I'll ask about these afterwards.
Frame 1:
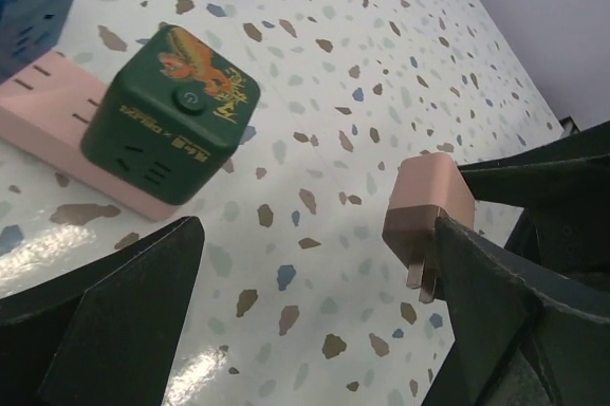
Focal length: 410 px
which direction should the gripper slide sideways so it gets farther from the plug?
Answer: Left.
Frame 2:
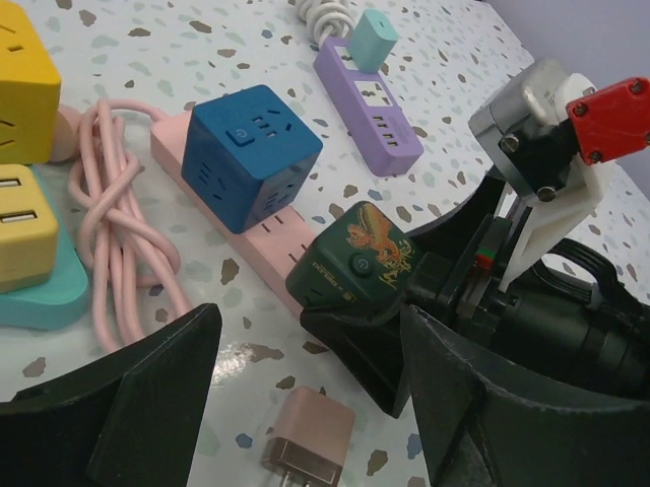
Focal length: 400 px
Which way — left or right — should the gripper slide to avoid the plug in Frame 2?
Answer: Right.
